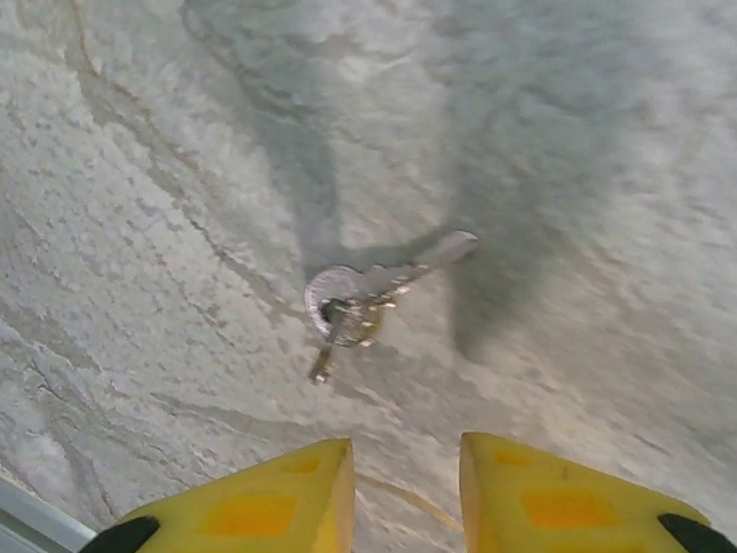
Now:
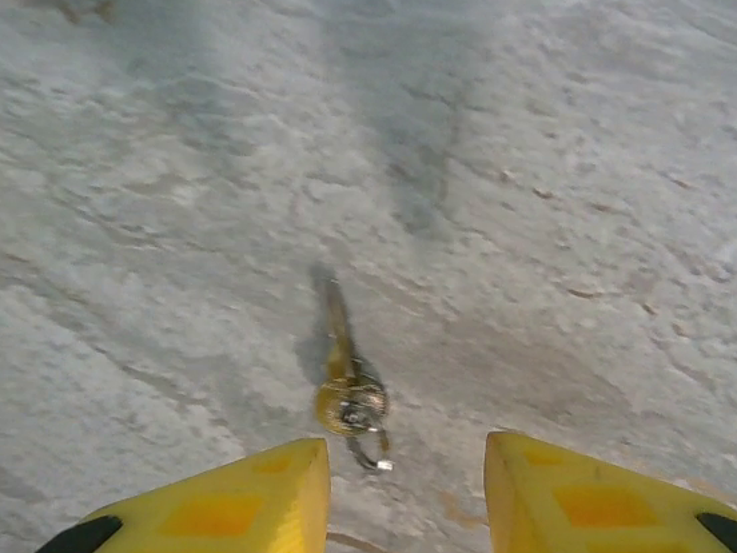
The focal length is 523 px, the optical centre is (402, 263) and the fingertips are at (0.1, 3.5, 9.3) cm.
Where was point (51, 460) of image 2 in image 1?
[110, 328]
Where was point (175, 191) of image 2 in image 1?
[344, 60]
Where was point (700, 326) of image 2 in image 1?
out of view
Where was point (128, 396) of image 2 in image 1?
[216, 285]
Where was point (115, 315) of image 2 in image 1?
[225, 191]
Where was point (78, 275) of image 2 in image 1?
[193, 132]
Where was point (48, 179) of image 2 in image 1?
[188, 3]
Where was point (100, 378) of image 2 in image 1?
[189, 257]
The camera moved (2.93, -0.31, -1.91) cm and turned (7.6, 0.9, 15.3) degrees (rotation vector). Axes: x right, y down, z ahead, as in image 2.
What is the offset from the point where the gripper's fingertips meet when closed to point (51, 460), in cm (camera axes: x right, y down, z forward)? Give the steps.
Same point in image 1: (110, 328)
Lens distortion: small
With the camera's turn undone = (110, 328) rotated by (-7.6, -0.9, -15.3) degrees = (127, 481)
Shift in x = 127 − 51 = 76 px
Pixels from centre = 127 − 402 = -275 px
Depth = (focal length × move right − pixels from centre × move ahead) / shift = (523 × 2.93 − (-275) × (-1.91)) / 76 = (1532.39 − 525.25) / 76 = 1007.14 / 76 = 13.3 cm
Right of the camera = (x − centre x) × depth / focal length = (51 − 402) × 13.3 / 523 = -8.9 cm
Down from the camera = (y − centre y) × depth / focal length = (460 − 263) × 13.3 / 523 = 5.0 cm
Offset = (right, down, depth) − fingertips = (-8.9, 5.0, 13.3) − (0.1, 3.5, 9.3) = (-9.0, 1.5, 4.0) cm
Would closing now pinch that exact spot? no
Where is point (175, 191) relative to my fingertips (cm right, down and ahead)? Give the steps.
Same point in image 1: (344, 60)
Lens distortion: small
With the camera's turn undone = (344, 60) rotated by (-7.6, -0.9, -15.3) degrees = (297, 158)
Shift in x = 297 − 175 = 122 px
Pixels from centre = 297 − 402 = -105 px
Depth = (focal length × move right − pixels from centre × move ahead) / shift = (523 × 2.93 − (-105) × (-1.91)) / 122 = (1532.39 − 200.55) / 122 = 1331.84 / 122 = 10.9 cm
Right of the camera = (x − centre x) × depth / focal length = (175 − 402) × 10.9 / 523 = -4.7 cm
Down from the camera = (y − centre y) × depth / focal length = (191 − 263) × 10.9 / 523 = -1.5 cm
Offset = (right, down, depth) − fingertips = (-4.7, -1.5, 10.9) − (0.1, 3.5, 9.3) = (-4.8, -5.0, 1.6) cm
Would closing now pinch that exact spot? no
